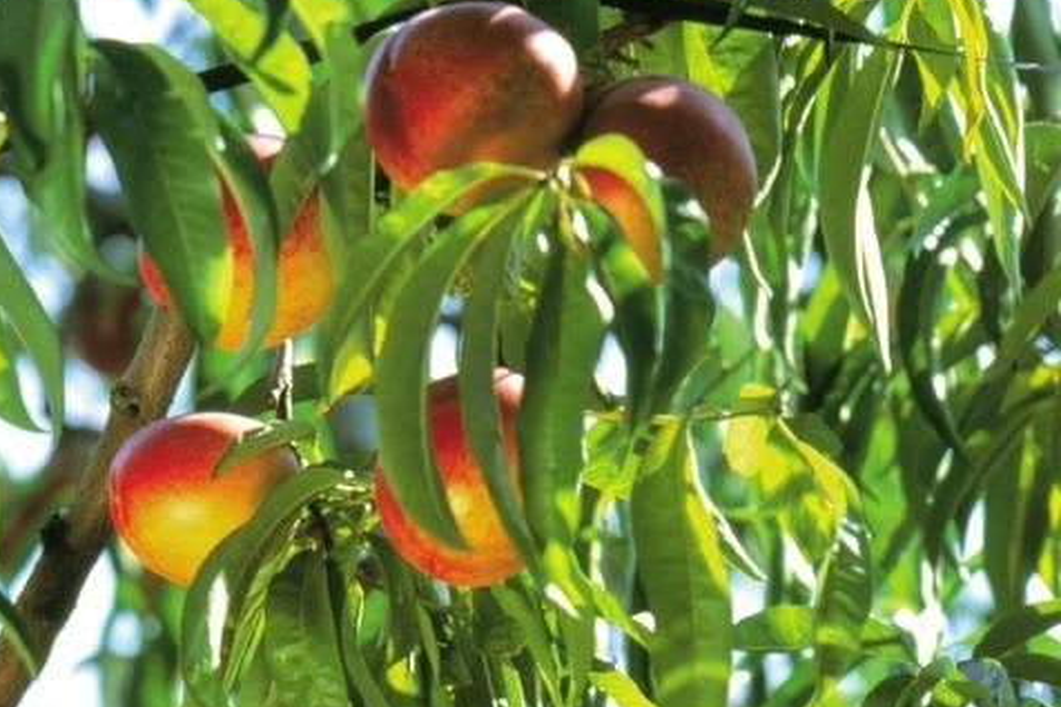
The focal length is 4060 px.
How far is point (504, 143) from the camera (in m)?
1.21
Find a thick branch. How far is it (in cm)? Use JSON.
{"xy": [41, 594], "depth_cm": 148.1}
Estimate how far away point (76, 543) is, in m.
1.47
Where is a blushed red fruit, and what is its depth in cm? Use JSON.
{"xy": [471, 92], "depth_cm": 120.4}
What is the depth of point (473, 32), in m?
1.21
